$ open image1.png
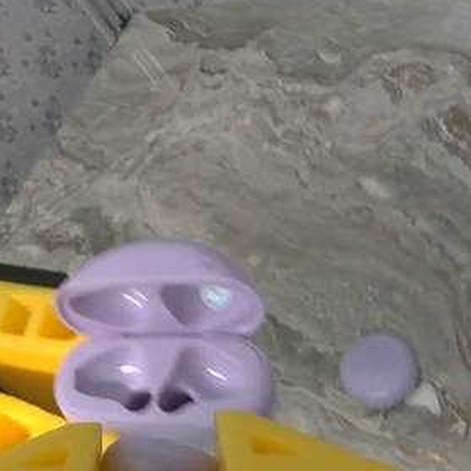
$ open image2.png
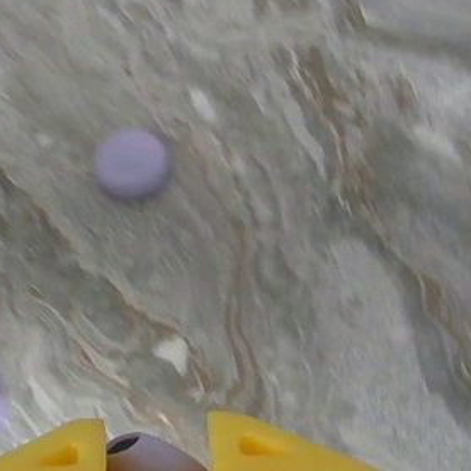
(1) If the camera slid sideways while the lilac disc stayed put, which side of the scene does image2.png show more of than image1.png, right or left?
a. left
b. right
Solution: b.
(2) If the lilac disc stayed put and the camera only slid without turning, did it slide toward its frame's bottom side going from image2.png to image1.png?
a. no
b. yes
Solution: a.
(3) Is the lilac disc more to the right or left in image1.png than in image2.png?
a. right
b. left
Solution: a.
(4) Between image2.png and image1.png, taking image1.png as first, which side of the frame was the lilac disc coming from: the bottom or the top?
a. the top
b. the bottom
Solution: b.
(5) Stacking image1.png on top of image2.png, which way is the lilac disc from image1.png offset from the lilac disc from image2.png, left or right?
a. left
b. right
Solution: b.
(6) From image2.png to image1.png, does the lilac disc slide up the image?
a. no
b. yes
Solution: a.
